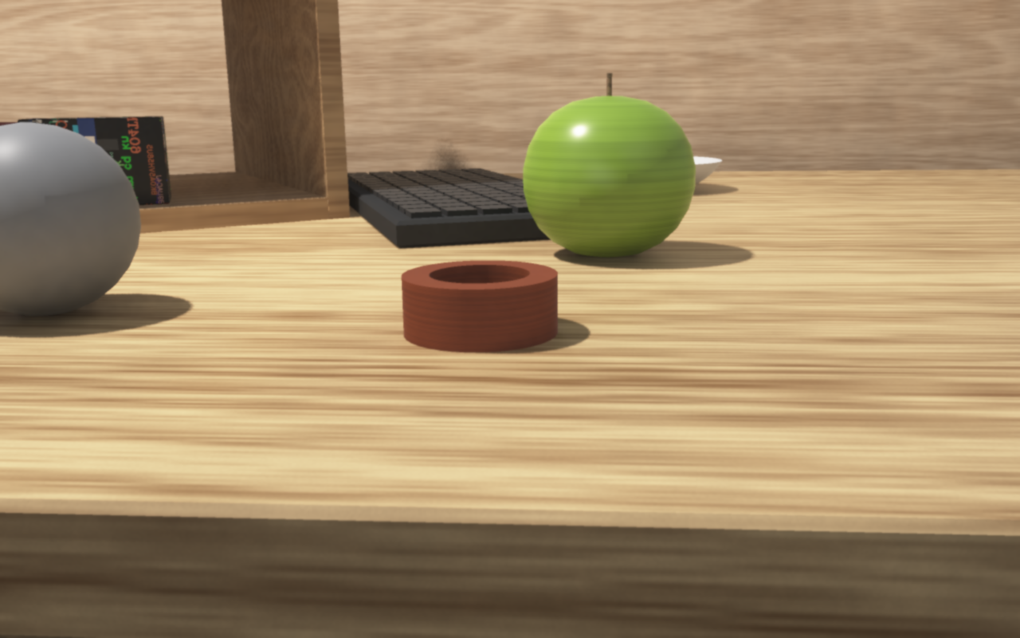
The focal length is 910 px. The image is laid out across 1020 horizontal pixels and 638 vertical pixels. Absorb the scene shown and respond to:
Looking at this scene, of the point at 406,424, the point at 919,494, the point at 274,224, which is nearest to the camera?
the point at 919,494

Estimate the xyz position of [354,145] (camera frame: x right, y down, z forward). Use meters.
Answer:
(-0.181, -0.201, 1.063)

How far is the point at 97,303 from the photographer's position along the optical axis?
0.344m

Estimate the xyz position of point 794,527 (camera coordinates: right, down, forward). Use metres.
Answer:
(0.050, 0.037, 0.162)

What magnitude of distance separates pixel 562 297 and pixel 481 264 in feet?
0.158

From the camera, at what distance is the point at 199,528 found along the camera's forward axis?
0.559 feet

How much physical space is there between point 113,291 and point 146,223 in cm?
17.6

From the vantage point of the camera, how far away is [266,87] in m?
0.675

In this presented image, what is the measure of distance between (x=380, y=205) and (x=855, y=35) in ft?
2.270

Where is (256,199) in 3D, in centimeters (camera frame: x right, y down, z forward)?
(-15.8, -7.4, 57.0)

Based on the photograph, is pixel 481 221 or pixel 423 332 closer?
pixel 423 332

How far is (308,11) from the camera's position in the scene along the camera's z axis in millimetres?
563

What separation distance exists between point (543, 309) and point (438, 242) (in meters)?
0.196

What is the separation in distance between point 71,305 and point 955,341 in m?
0.288

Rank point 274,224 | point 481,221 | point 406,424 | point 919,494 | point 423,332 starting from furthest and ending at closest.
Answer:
point 274,224 → point 481,221 → point 423,332 → point 406,424 → point 919,494

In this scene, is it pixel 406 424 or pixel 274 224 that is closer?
pixel 406 424

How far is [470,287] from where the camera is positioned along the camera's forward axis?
26.8cm

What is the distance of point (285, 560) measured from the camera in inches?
6.71

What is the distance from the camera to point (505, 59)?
1027 mm

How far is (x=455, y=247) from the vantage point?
0.461 metres

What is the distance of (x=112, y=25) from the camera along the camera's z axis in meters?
1.052

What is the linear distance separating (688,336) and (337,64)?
0.359 meters

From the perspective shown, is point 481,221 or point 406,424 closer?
point 406,424
